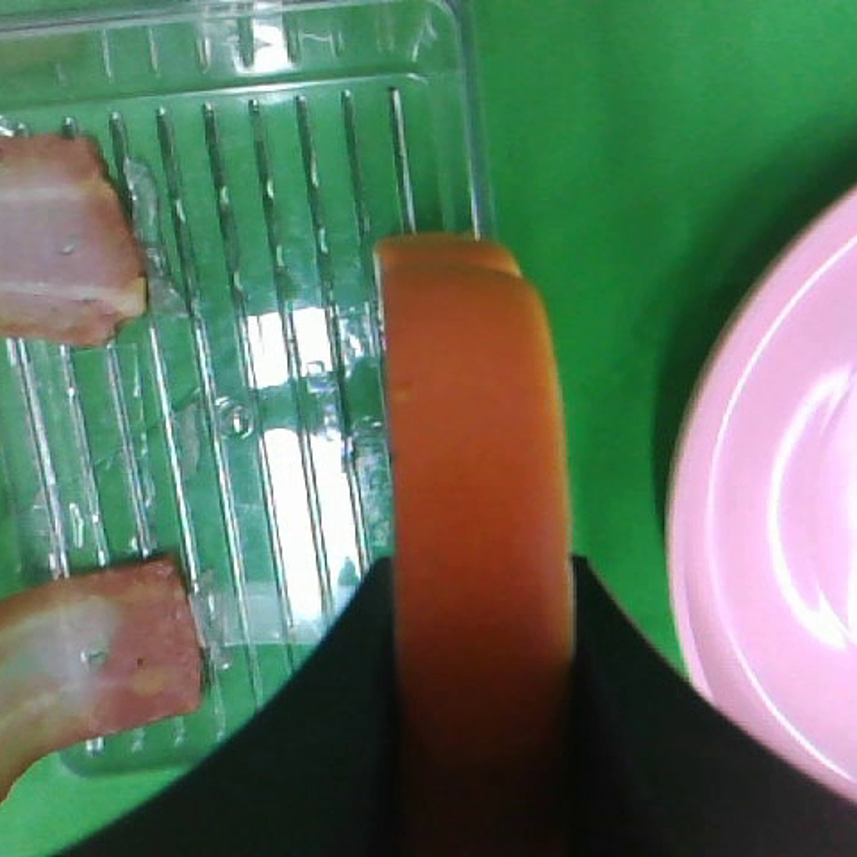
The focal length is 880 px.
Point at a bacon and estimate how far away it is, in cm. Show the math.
Position in the image: (22, 249)
Edges: (25, 138), (25, 336)
Size in pixels = 336 − 138 = 198 px
Actual size ≈ 4.7 cm
Distance from the camera = focal length × actual size ÷ size in pixels = 880 × 4.7 ÷ 198 = 20.9 cm
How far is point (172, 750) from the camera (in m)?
0.239
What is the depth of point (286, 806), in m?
0.065
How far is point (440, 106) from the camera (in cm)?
21.6
